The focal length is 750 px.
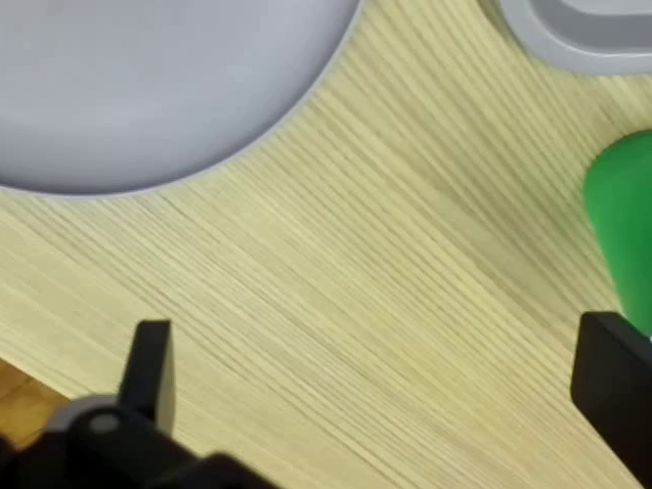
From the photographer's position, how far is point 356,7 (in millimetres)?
314

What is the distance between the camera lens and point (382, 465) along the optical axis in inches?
19.74

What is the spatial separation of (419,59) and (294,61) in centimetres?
5.5

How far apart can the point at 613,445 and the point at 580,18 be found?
22.7cm

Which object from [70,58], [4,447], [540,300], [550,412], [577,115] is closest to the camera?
[4,447]

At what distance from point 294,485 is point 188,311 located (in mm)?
165

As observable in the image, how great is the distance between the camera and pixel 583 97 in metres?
0.35

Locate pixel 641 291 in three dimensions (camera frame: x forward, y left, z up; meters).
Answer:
(0.324, -0.127, -0.019)

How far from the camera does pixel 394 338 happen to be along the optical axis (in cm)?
43.4

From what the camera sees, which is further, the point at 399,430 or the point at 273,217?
the point at 399,430

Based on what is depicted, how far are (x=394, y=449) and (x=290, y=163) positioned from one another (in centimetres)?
22.4

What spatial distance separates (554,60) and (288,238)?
0.15m

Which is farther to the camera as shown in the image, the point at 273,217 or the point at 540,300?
the point at 540,300

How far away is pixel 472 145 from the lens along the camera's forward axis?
36.5cm

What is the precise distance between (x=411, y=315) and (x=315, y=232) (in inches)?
3.12

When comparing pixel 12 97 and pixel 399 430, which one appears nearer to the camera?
pixel 12 97

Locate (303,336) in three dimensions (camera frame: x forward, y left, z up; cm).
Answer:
(43.1, 1.3, -5.3)

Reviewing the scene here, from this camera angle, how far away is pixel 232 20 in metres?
0.32

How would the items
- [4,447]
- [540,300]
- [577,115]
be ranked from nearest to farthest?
[4,447]
[577,115]
[540,300]

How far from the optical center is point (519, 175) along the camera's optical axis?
0.38 m

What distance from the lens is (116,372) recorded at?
438 millimetres

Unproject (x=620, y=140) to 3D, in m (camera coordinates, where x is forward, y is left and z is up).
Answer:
(0.367, -0.134, 0.047)

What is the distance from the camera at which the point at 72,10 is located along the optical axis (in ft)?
1.01
